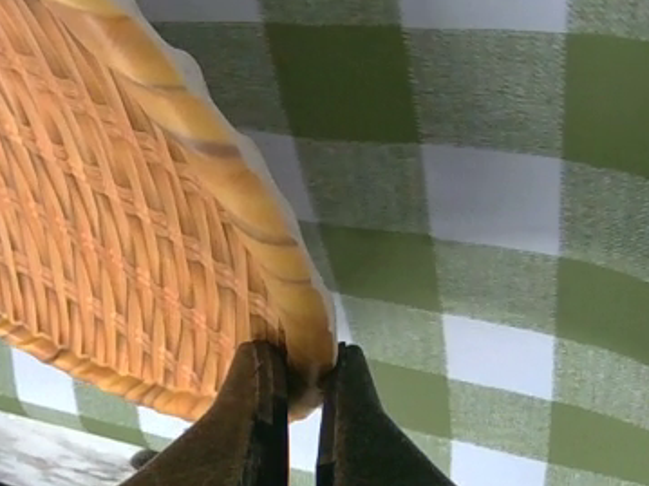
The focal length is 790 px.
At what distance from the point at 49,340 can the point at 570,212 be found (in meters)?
0.125

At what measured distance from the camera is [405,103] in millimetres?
135

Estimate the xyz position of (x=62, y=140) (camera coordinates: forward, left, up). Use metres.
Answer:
(0.147, 0.049, 0.019)

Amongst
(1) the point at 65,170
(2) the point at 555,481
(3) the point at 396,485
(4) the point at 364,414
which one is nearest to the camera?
(3) the point at 396,485

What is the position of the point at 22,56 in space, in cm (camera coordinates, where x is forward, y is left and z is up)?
(13.7, 5.2, 3.2)

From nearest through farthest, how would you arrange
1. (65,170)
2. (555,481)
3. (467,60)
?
1. (467,60)
2. (65,170)
3. (555,481)

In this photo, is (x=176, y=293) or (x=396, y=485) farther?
(x=176, y=293)

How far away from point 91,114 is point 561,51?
0.261 ft

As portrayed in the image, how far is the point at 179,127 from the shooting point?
105 mm

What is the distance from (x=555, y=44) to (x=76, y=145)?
0.283 ft

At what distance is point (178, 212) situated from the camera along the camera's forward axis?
5.65 inches

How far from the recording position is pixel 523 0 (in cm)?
11.2

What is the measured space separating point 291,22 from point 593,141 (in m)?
0.053

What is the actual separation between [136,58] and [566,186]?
0.245 feet

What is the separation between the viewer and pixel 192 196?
13.9 cm

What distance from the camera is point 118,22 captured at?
0.321 ft

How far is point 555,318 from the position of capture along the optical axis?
159 mm

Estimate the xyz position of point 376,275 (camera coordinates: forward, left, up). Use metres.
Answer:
(0.173, -0.012, -0.007)

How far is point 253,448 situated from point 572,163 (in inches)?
2.86

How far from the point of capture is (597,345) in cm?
15.8

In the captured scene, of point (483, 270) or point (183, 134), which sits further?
point (483, 270)

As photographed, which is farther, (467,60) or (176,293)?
(176,293)

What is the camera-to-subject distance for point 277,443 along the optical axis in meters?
0.097
